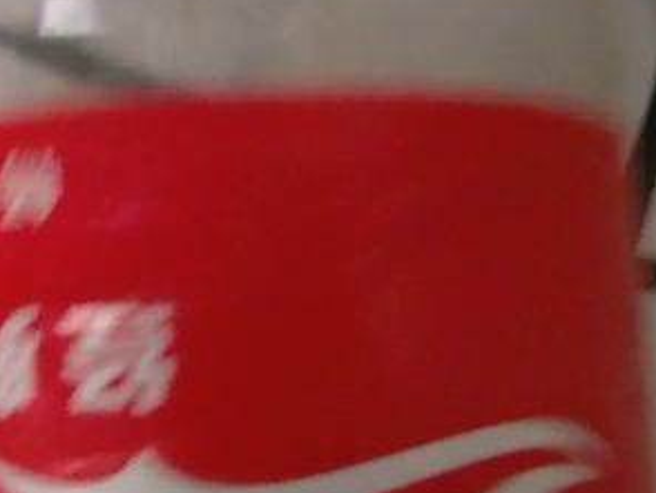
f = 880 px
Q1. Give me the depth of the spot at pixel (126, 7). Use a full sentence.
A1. The z-distance from the camera to the spot at pixel (126, 7) is 10.4cm.

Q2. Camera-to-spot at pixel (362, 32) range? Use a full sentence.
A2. In this image, the depth of the spot at pixel (362, 32) is roughly 10.9cm.

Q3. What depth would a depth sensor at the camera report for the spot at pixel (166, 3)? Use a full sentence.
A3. The z-distance from the camera to the spot at pixel (166, 3) is 10.5cm.

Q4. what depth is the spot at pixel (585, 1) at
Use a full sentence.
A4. The range from the camera to the spot at pixel (585, 1) is 11.6cm.

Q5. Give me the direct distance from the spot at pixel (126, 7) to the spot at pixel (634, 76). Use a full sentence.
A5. The vector from the spot at pixel (126, 7) to the spot at pixel (634, 76) has a length of 6.3cm.

